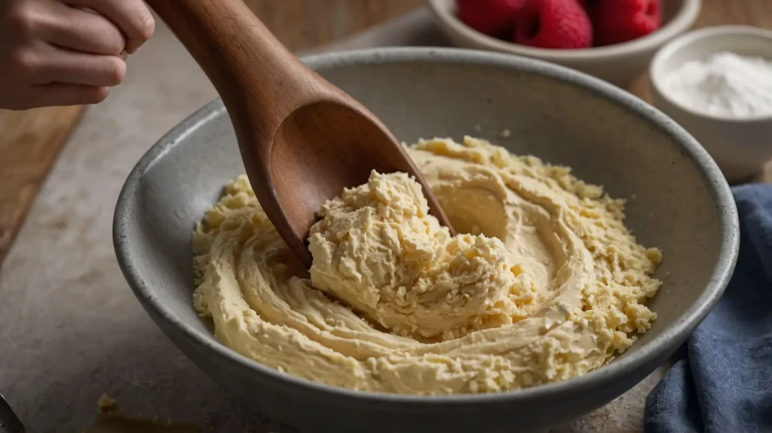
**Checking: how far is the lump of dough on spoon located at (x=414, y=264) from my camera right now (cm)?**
49.6 centimetres

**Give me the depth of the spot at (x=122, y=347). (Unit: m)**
0.555 metres

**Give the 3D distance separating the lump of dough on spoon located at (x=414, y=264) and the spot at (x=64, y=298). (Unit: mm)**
180 millimetres

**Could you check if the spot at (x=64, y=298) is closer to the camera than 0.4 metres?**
No

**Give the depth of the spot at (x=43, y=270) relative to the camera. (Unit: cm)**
59.7 centimetres

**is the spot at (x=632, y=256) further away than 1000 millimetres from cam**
No

